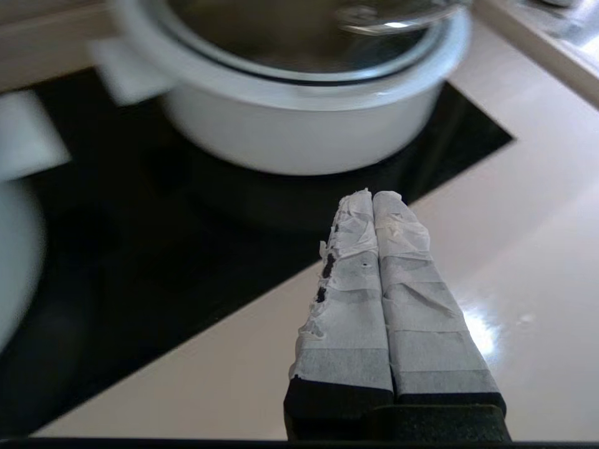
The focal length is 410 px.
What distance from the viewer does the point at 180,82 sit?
35.7 cm

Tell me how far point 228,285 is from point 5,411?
0.171 meters

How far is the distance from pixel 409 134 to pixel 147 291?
301 mm

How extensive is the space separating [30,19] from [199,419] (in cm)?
49.1

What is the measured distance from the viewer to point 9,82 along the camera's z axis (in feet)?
1.553

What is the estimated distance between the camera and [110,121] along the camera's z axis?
44.8 cm

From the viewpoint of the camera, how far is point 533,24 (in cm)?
56.5

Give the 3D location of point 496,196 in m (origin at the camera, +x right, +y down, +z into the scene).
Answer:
(0.214, -0.030, 0.423)

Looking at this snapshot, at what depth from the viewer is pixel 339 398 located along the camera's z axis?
7.0cm

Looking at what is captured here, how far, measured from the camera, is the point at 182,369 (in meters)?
0.320

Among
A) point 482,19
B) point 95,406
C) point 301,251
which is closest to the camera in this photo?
point 95,406

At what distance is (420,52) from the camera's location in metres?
0.355

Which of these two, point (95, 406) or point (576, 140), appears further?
point (576, 140)

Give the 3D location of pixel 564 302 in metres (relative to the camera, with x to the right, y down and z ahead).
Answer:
(0.252, 0.074, 0.360)

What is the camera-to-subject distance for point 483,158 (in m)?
0.450

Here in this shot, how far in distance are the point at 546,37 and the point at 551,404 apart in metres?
0.496

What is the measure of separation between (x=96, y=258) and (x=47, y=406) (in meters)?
0.117

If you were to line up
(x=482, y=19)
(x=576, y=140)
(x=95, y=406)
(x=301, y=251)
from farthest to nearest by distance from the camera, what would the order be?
(x=482, y=19), (x=576, y=140), (x=301, y=251), (x=95, y=406)

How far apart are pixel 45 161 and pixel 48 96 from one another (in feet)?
0.614

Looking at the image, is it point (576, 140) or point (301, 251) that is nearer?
point (301, 251)

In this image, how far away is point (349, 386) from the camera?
0.072 meters

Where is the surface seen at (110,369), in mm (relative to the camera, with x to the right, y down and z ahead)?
(-141, 109, 315)

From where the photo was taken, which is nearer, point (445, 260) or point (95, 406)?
point (95, 406)
